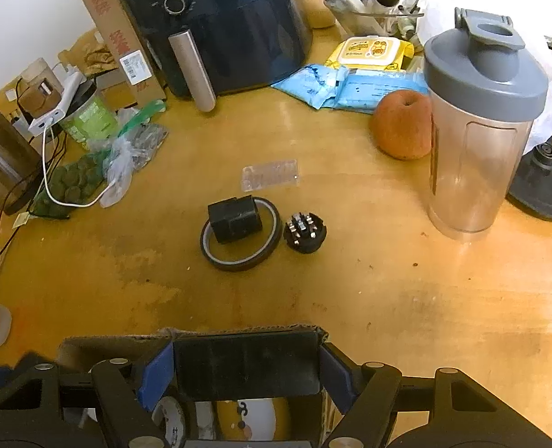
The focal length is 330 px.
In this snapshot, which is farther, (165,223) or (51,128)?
(51,128)

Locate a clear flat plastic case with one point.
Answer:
(270,174)

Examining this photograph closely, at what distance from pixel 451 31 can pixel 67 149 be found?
0.740 m

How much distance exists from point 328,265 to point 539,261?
21.7 cm

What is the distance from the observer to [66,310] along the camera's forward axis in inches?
14.57

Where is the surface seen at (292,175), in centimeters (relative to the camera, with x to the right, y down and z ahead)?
(1.9, -5.5, 38.7)

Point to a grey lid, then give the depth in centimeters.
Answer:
(482, 89), 16.1 centimeters

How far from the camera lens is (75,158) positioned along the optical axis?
0.607 meters

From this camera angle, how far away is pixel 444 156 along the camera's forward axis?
23.7cm

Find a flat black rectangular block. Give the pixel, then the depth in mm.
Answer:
(247,372), 126 mm

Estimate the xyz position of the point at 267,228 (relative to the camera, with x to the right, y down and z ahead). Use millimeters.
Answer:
(-9, 5, 358)

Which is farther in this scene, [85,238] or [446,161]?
[85,238]

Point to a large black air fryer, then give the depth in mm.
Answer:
[224,16], 422 mm

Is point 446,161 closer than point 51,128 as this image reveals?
Yes

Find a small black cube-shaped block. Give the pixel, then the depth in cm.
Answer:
(236, 220), 33.0 cm

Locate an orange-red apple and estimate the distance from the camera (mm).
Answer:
[401,127], 329 mm

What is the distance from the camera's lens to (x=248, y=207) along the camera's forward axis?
0.333 m

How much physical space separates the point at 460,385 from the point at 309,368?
65 millimetres

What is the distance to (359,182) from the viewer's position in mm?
365

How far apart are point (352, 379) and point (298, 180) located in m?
0.310

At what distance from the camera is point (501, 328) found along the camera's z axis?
235mm

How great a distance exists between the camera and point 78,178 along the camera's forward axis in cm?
48.0

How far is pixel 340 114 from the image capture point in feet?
1.457
